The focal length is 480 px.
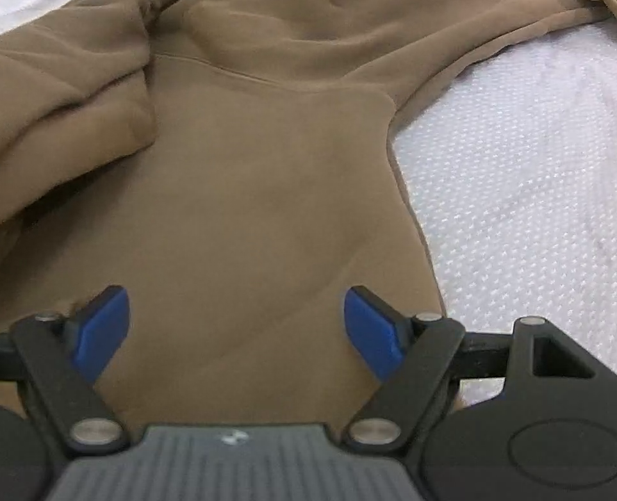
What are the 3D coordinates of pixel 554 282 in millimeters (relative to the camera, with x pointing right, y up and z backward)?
(110, -17, -192)

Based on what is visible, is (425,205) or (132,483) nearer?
(132,483)

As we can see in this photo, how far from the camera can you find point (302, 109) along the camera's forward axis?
264 mm

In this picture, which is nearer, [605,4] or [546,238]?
[546,238]

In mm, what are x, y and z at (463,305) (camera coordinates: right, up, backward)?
(65, -24, -190)

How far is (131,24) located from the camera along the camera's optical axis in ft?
0.98

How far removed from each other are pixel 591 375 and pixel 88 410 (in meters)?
0.09

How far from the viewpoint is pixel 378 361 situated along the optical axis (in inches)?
4.45

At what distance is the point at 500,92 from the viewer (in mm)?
286

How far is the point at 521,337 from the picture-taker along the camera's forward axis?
90mm

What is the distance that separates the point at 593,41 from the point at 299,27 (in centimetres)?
26.1

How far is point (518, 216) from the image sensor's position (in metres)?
0.22

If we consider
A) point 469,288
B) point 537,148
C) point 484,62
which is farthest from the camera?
point 484,62

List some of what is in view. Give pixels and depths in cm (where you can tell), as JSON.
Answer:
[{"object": "white bed cover", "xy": [569, 168], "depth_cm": 23.8}, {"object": "brown hoodie", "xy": [267, 168]}]

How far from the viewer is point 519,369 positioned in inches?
3.07

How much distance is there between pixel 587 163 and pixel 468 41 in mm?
129

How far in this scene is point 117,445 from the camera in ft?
0.19

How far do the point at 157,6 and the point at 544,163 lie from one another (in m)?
0.31
